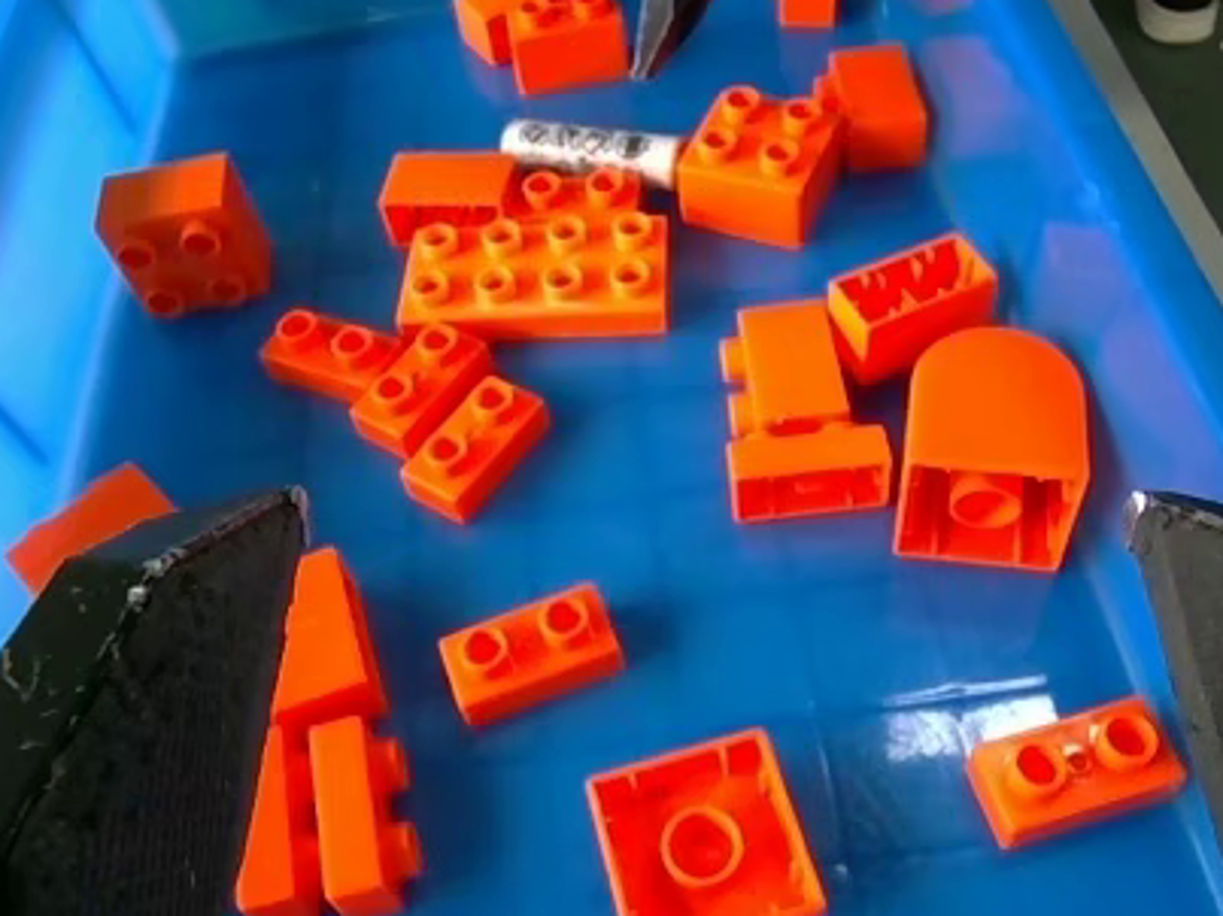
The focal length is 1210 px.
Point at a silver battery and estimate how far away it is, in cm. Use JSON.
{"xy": [538, 144], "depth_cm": 29.5}
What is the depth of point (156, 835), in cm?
7.0
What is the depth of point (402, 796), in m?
0.209
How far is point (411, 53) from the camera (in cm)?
34.9
